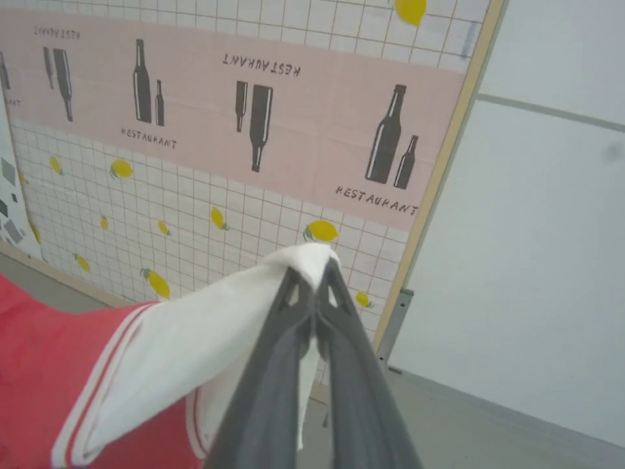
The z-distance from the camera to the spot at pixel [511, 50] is 0.661 metres.
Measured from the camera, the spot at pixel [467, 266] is 0.870 metres away.
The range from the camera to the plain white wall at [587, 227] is 0.744 metres.
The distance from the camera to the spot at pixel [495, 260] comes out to 0.840 metres.
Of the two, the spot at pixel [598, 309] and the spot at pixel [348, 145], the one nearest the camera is the spot at pixel [348, 145].
